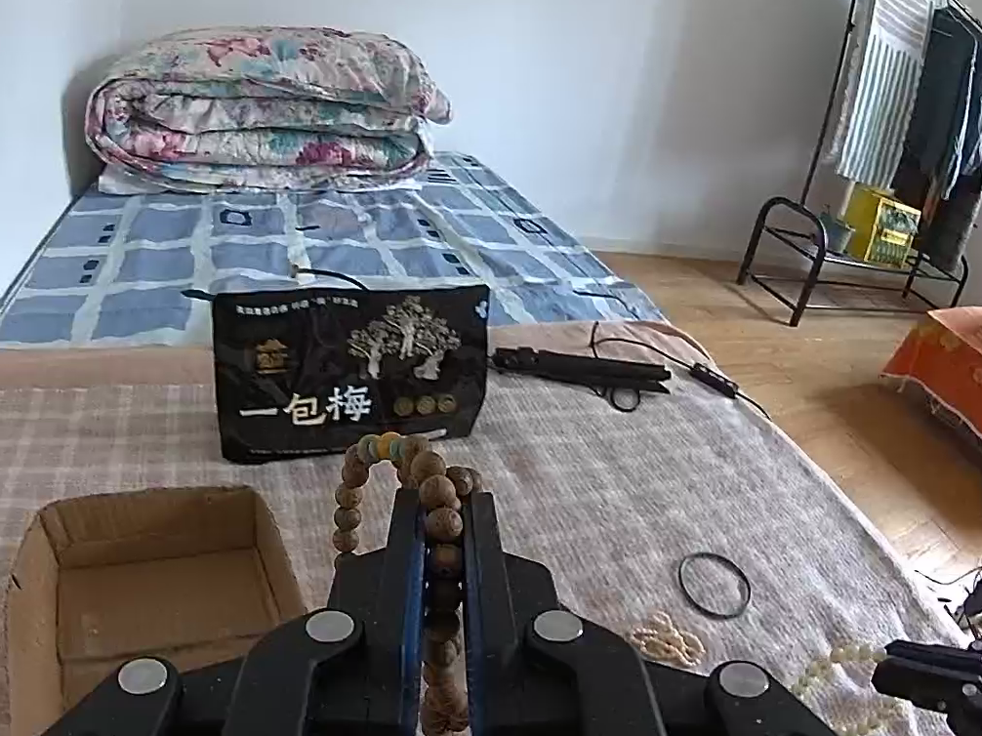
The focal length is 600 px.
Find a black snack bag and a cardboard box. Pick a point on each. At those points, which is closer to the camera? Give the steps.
Black snack bag: pixel (319, 367), depth ≈ 48.2 cm
Cardboard box: pixel (179, 574), depth ≈ 37.3 cm
Comparison: 37.3 < 48.2
Closer: cardboard box
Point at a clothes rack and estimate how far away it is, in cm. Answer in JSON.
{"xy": [807, 243], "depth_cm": 187.6}
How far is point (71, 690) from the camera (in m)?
0.27
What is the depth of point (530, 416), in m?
0.61
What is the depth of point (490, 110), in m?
1.69
